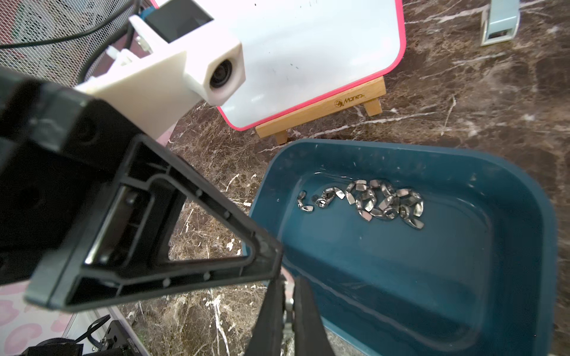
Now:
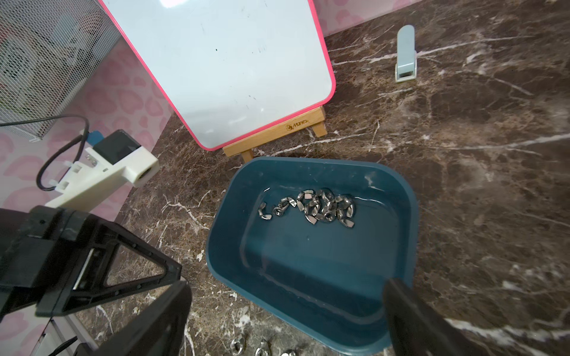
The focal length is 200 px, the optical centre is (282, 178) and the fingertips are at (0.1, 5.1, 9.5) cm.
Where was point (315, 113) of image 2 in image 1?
[375, 85]
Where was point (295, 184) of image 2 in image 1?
[343, 172]
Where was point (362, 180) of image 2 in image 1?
[442, 171]
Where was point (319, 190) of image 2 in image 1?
[374, 181]
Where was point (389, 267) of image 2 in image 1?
[478, 282]
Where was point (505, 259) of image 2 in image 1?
out of view
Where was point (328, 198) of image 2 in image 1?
[389, 191]
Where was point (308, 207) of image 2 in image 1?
[362, 200]
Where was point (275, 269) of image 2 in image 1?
[321, 269]
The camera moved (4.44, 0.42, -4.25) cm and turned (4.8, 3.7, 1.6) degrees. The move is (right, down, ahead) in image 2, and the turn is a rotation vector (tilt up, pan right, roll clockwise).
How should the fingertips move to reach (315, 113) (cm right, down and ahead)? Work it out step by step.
In image 1: (375, 85)
Lens distortion: small
With the camera's turn undone = (375, 85) rotated by (-4.8, -3.7, -1.6) degrees = (355, 105)
Parallax in x = 355 - 315 = 40 px
Pixels from centre = 355 - 282 = 73 px
Depth = (focal length × move right - pixels from centre × move ahead) / parallax = (200 × 4.44 - 73 × (-4.25)) / 40 = (888 - (-310.25)) / 40 = 1198.25 / 40 = 30.0 cm
Right of the camera ≈ 5.0 cm
Down from the camera ≈ -9.2 cm
Offset = (right, down, depth) - fingertips = (5.0, -9.2, 30.0) - (0.1, 5.1, 9.5) = (4.9, -14.3, 20.5) cm
Between the fingers? no
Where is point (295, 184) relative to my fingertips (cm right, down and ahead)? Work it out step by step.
In image 1: (343, 172)
Lens distortion: small
With the camera's turn undone = (343, 172) rotated by (-4.8, -3.7, -1.6) degrees = (329, 187)
Parallax in x = 329 - 295 = 34 px
Pixels from centre = 329 - 282 = 47 px
Depth = (focal length × move right - pixels from centre × move ahead) / parallax = (200 × 4.44 - 47 × (-4.25)) / 34 = (888 - (-199.75)) / 34 = 1087.75 / 34 = 32.0 cm
Right of the camera = (x - centre x) × depth / focal length = (295 - 282) × 32.0 / 200 = 2.1 cm
Down from the camera = (y - centre y) × depth / focal length = (184 - 178) × 32.0 / 200 = 1.0 cm
Offset = (right, down, depth) - fingertips = (2.1, 1.0, 32.0) - (0.1, 5.1, 9.5) = (2.0, -4.1, 22.5) cm
Between the fingers? no
